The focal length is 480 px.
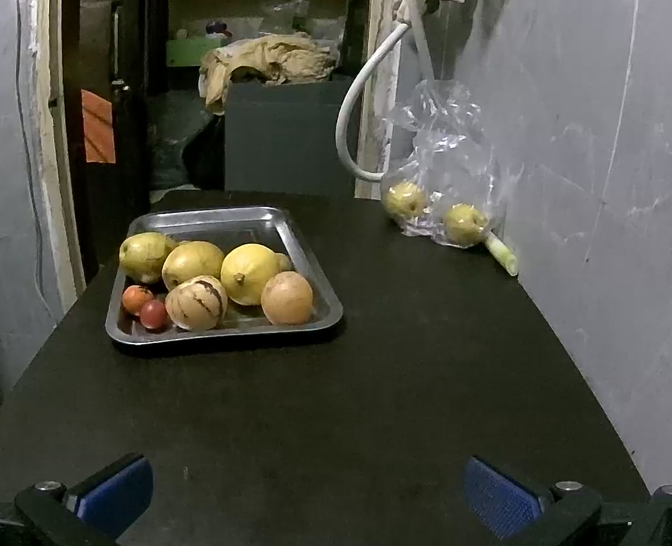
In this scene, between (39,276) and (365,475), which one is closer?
(365,475)

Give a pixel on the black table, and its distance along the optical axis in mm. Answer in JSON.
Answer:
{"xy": [336, 413], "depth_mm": 325}

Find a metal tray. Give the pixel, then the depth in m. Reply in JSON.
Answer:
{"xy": [232, 217], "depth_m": 0.627}

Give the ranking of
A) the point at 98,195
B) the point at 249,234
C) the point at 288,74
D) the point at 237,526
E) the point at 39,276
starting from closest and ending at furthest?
the point at 237,526 → the point at 249,234 → the point at 39,276 → the point at 288,74 → the point at 98,195

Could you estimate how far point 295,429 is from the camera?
1.007 feet

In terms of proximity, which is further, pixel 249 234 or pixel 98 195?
pixel 98 195

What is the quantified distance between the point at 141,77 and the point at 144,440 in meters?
1.704

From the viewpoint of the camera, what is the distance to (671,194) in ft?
0.947

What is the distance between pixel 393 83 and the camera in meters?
0.921

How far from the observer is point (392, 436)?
309mm

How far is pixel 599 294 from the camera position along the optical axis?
382 millimetres

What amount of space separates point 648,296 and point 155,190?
1848 mm

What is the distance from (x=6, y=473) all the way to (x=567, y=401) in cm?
42.2

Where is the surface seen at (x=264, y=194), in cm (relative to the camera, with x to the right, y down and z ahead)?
(-11.0, -12.4, 74.6)

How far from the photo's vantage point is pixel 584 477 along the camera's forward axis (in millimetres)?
282

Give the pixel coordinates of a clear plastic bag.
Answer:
(439, 167)

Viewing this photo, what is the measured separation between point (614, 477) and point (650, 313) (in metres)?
0.124

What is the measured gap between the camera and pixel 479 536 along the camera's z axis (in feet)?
0.784

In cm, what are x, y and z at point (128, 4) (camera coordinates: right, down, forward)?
(-72.1, -100.5, 144.7)

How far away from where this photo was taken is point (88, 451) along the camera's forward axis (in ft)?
0.869

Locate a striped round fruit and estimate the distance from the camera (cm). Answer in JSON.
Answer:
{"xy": [195, 301], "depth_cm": 37.5}

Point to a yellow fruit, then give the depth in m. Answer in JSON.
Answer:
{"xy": [249, 272], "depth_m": 0.409}
